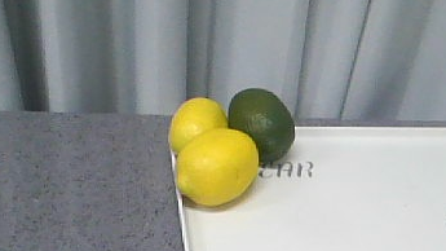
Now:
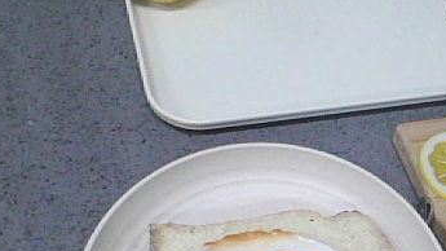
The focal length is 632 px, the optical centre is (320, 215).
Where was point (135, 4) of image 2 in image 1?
[185, 206]
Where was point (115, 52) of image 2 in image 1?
[165, 243]
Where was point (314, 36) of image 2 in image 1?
[333, 234]
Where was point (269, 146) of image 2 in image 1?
out of view
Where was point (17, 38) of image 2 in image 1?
[86, 230]
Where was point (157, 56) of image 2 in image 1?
[199, 246]
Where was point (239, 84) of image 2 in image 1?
out of view
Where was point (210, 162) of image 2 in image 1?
out of view
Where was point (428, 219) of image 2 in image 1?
out of view
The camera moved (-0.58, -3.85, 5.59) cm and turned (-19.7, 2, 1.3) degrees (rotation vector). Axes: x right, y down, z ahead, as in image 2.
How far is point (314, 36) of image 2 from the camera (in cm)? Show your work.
Match in image 1: (333, 234)
Lens distortion: small
Corrected for the turn = (333, 234) rotated by (19.7, -2, -1.3) degrees = (309, 10)
Shift in y = 10 - 36 = -26 px
Pixels from centre = 10 - 215 = -205 px
Depth = (focal length * move down - pixels from centre * move ahead) / shift = (632 * (-3.85) - (-205) * 5.59) / (-26) = (-2433.2 - (-1145.95)) / (-26) = -1287.25 / (-26) = 49.5 cm
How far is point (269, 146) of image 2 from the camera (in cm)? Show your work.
Match in image 1: out of view, so can't triangulate
Estimated depth ≈ 38.3 cm
